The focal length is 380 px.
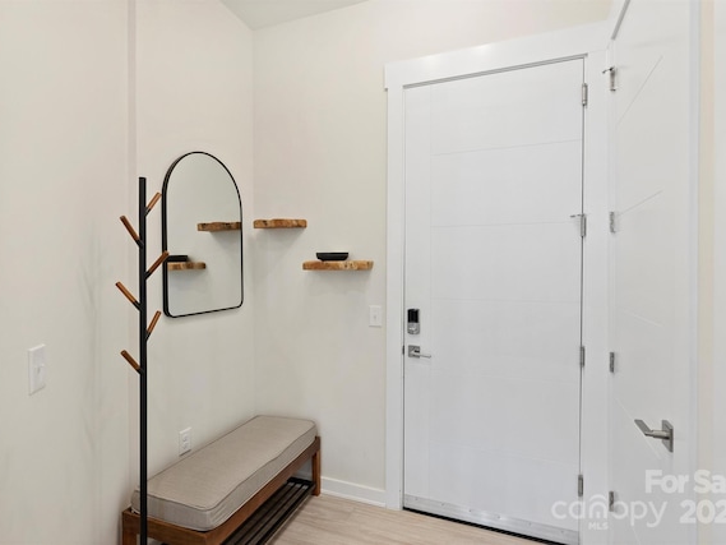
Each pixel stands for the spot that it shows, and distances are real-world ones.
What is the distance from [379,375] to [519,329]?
2.69 feet

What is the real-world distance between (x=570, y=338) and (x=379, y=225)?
1.14 m

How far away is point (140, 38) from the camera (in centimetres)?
174

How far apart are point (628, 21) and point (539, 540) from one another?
2.33m

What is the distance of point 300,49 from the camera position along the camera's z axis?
238 cm

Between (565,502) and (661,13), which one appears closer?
(661,13)

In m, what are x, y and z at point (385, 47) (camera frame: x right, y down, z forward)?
(0.13, -1.28, 2.17)

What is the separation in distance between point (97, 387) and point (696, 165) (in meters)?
2.10

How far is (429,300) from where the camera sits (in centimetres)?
210

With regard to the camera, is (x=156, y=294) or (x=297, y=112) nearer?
(x=156, y=294)

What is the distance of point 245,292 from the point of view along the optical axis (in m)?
2.47

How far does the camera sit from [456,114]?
79.9 inches

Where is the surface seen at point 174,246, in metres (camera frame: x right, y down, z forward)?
(-0.95, -0.13, 1.93)

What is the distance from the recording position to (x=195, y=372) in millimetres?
2077

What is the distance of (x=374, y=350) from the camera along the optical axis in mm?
2230

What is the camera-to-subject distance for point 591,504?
1773mm

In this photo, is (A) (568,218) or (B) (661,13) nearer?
(B) (661,13)

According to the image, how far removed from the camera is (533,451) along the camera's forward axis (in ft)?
6.20

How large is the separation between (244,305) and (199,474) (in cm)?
101

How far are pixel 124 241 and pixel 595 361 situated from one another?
7.24 feet

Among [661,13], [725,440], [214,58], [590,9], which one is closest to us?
[725,440]

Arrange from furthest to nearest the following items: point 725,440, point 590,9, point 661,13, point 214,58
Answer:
point 214,58 > point 590,9 > point 661,13 > point 725,440

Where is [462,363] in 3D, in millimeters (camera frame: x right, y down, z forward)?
(533, 484, 2033)
